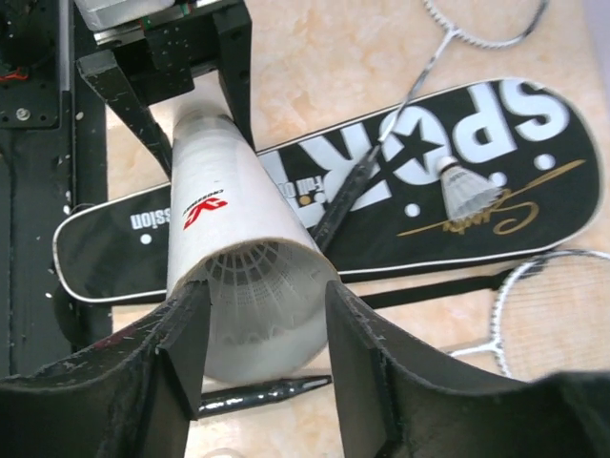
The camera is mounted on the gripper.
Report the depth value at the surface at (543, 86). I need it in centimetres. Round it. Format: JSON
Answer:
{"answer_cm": 59}
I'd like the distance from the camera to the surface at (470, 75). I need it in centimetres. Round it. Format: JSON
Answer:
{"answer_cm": 59}
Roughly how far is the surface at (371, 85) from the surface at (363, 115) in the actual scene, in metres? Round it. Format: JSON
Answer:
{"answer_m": 0.05}
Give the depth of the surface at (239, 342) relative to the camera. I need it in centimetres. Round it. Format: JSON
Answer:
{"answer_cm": 17}
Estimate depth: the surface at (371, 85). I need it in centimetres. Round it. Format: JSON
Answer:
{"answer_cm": 56}
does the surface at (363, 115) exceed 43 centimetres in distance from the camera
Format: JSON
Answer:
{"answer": true}
